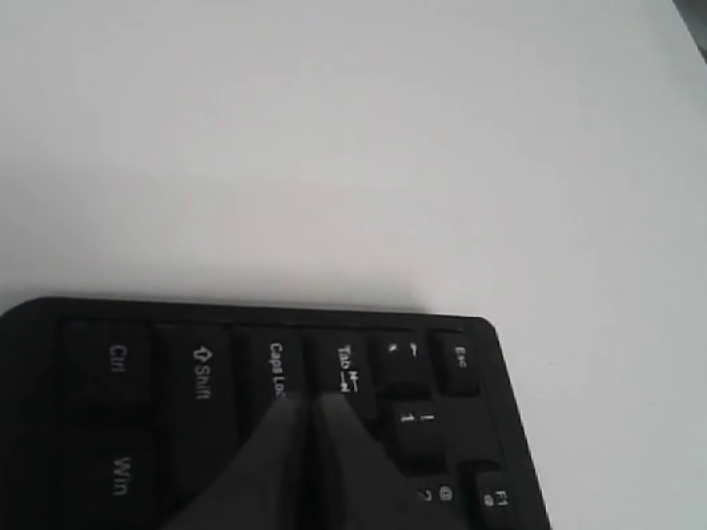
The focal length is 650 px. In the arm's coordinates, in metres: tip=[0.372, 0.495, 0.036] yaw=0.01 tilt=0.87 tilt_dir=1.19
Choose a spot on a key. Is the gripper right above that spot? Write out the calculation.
Key: pixel (107, 353)
Going straight down, the gripper lands at: (218, 505)
Error right in the picture: about -0.034 m
Error up in the picture: about 0.027 m
Picture right, in the arm's axes = (cos(yaw), sin(yaw)) = (cos(0.01), sin(0.01)) = (1.000, 0.010)
Picture up, in the arm's axes = (-sin(yaw), cos(yaw)) = (-0.010, 1.000)
Move = error right * picture right + error up * picture up = -0.034 * (1.000, 0.010) + 0.027 * (-0.010, 1.000) = (-0.034, 0.027) m
Target = tip + move = (0.372, 0.495) + (-0.034, 0.027) = (0.338, 0.522) m
Distance to move = sqrt((-0.034)^2 + 0.027^2) = 0.043 m
Lined up (within 0.02 m)? 0.043 >= 0.02, so no
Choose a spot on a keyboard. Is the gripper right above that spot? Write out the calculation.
Keyboard: pixel (109, 409)
Going straight down, the gripper lands at: (218, 505)
Error right in the picture: about -0.032 m
Error up in the picture: about 0.015 m
Picture right, in the arm's axes = (cos(yaw), sin(yaw)) = (cos(0.01), sin(0.01)) = (1.000, 0.010)
Picture up, in the arm's axes = (-sin(yaw), cos(yaw)) = (-0.010, 1.000)
Move = error right * picture right + error up * picture up = -0.032 * (1.000, 0.010) + 0.015 * (-0.010, 1.000) = (-0.032, 0.015) m
Target = tip + move = (0.372, 0.495) + (-0.032, 0.015) = (0.340, 0.510) m
Distance to move = sqrt((-0.032)^2 + 0.015^2) = 0.035 m
Lined up (within 0.02 m)? 0.035 >= 0.02, so no
